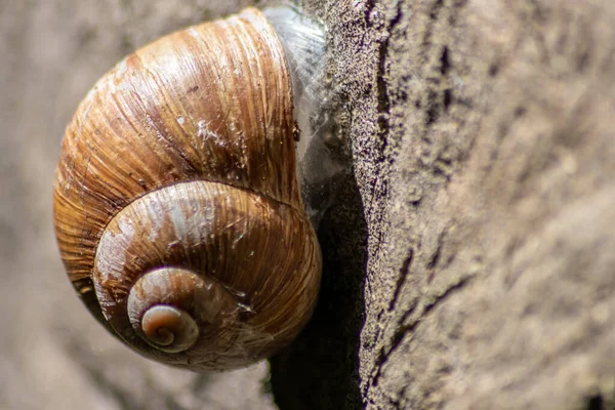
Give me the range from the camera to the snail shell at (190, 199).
About 3.5 inches
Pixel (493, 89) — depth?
About 3.1 inches
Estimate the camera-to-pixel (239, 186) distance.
About 3.6 inches
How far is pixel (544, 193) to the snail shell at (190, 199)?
About 1.4 inches
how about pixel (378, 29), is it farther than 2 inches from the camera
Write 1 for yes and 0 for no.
1
